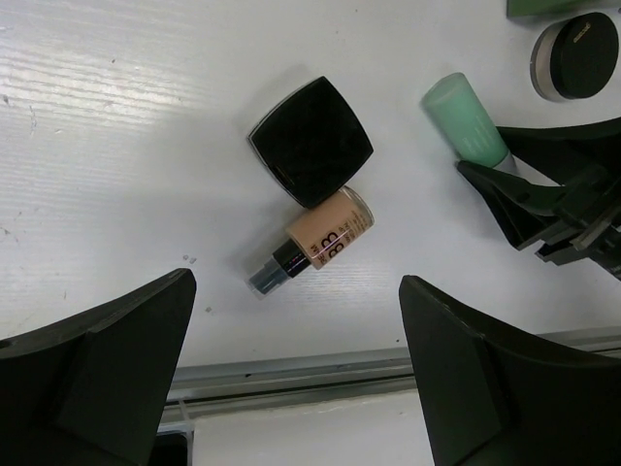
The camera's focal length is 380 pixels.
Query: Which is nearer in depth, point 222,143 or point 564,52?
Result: point 222,143
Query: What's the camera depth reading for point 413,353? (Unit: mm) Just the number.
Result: 130
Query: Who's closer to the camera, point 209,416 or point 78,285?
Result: point 78,285
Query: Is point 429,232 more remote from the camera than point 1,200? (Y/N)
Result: Y.
